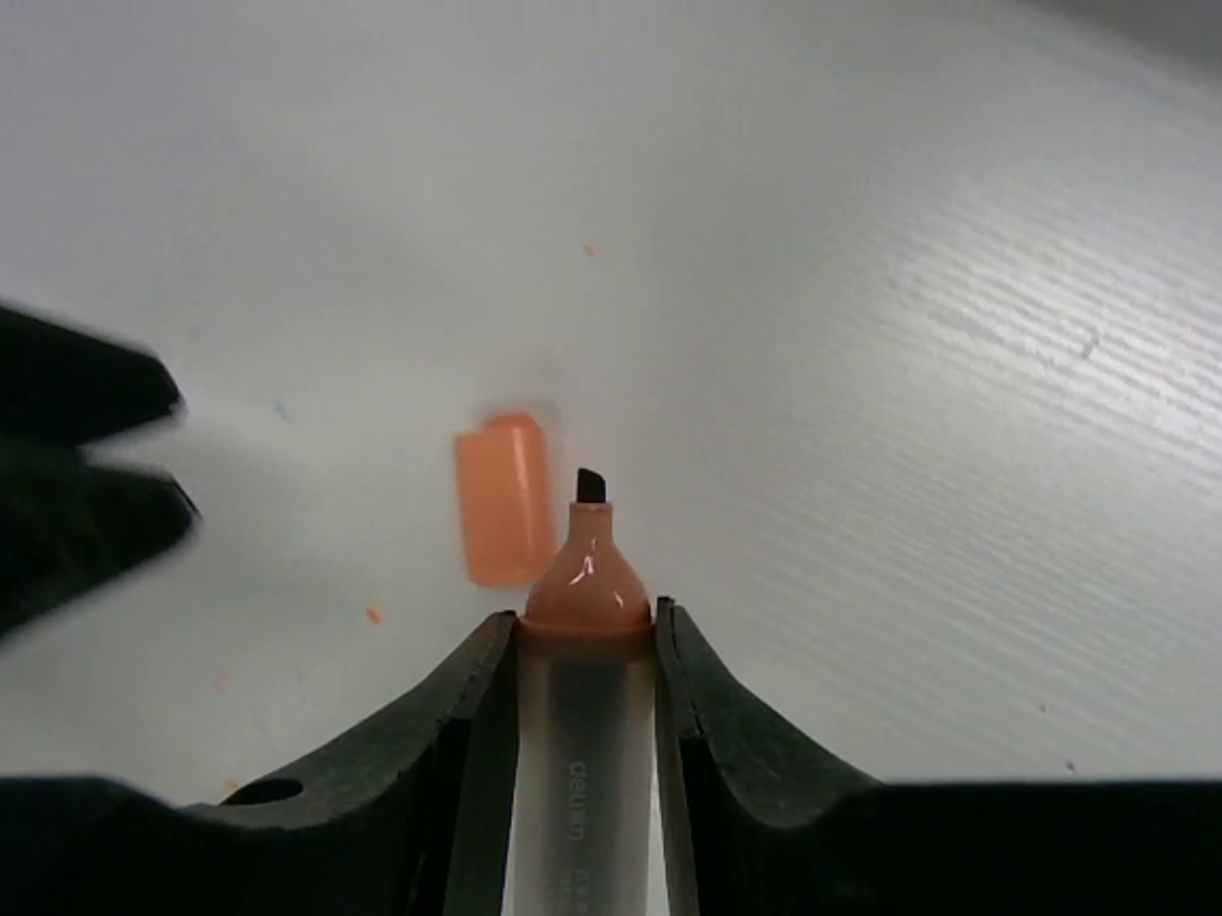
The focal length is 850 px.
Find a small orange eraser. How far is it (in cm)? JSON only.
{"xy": [501, 459], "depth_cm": 21.6}
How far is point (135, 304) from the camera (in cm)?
25.2
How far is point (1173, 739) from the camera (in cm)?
19.6
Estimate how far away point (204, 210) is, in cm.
24.6
